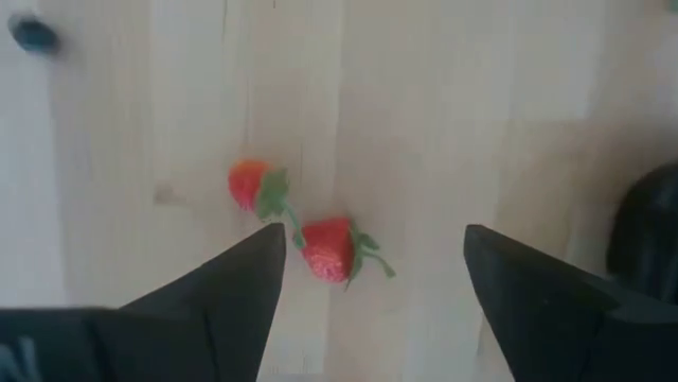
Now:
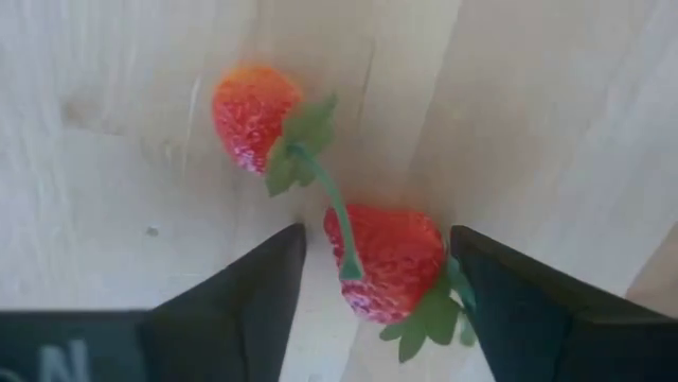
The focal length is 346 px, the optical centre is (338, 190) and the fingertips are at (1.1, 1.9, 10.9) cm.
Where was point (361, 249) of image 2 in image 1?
[313, 241]
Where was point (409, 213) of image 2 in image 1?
[339, 224]
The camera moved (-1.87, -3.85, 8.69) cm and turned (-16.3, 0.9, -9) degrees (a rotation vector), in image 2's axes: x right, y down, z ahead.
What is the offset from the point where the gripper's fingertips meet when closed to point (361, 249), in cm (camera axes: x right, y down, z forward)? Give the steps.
Match in image 1: (313, 241)
Lens distortion: small
Corrected for the turn = (313, 241) rotated by (16.3, -0.9, 9) degrees = (308, 137)
Disparity in y = 137 - 249 = -112 px
Pixels from centre = 137 - 190 = -53 px
Depth = (focal length * move down - pixels from centre * move ahead) / disparity = (346 * (-3.85) - (-53) * 8.69) / (-112) = (-1332.1 - (-460.57)) / (-112) = -871.53 / (-112) = 7.8 cm
Right of the camera = (x - centre x) * depth / focal length = (361 - 338) * 7.8 / 346 = 0.5 cm
Down from the camera = (y - centre y) * depth / focal length = (249 - 190) * 7.8 / 346 = 1.3 cm
From the fingertips = (right, down, depth) - fingertips = (0.5, 1.3, 7.8) - (1.1, 1.9, 10.9) = (-0.6, -0.6, -3.1) cm
Is that point where the fingertips would close? maybe
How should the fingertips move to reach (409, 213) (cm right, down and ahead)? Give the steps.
Match in image 1: (339, 224)
Lens distortion: small
Corrected for the turn = (339, 224) rotated by (16.3, -0.9, 9) degrees = (336, 124)
Disparity in y = 124 - 213 = -89 px
Pixels from centre = 124 - 190 = -66 px
Depth = (focal length * move down - pixels from centre * move ahead) / disparity = (346 * (-3.85) - (-66) * 8.69) / (-89) = (-1332.1 - (-573.54)) / (-89) = -758.56 / (-89) = 8.5 cm
Right of the camera = (x - centre x) * depth / focal length = (409 - 338) * 8.5 / 346 = 1.7 cm
Down from the camera = (y - centre y) * depth / focal length = (213 - 190) * 8.5 / 346 = 0.6 cm
From the fingertips = (right, down, depth) - fingertips = (1.7, 0.6, 8.5) - (1.1, 1.9, 10.9) = (0.6, -1.3, -2.4) cm
Is that point where the fingertips would close? no
